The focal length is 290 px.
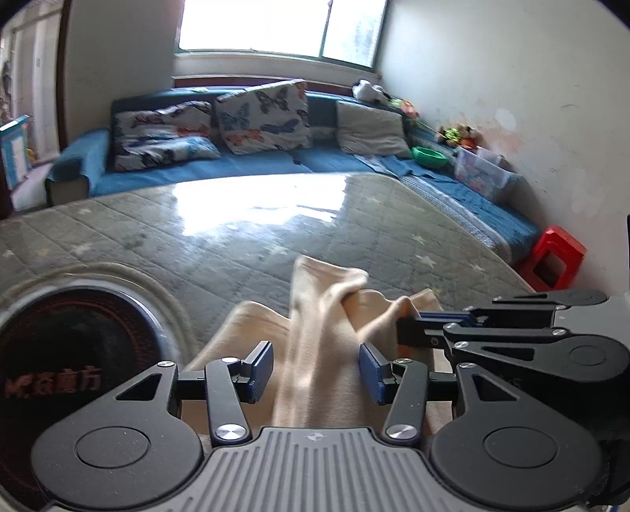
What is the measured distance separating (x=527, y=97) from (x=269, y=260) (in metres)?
2.21

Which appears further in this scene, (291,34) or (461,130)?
(291,34)

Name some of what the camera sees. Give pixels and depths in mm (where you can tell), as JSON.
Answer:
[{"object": "round black cooktop", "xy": [66, 354]}, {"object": "cream-coloured garment", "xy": [326, 315]}, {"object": "red stool", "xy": [555, 259], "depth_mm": 1260}]

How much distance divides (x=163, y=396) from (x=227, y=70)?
272.6 cm

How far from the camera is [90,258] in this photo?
0.27 m

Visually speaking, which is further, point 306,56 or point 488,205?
point 306,56

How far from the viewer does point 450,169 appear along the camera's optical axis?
6.190ft

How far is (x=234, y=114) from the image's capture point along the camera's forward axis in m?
1.56

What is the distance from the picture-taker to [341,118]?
1.92m

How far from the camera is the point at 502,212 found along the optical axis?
1.54m

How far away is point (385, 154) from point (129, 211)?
194.9cm

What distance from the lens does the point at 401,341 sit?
0.19 meters

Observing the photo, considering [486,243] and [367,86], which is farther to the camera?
[367,86]

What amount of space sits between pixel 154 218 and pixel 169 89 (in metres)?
1.77

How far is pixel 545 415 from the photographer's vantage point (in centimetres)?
5.4

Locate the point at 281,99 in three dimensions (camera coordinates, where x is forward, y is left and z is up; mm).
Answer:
(1620, 227, 1154)

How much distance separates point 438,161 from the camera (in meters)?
1.85

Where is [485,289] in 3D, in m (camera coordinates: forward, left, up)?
(0.345, -0.226, -0.014)
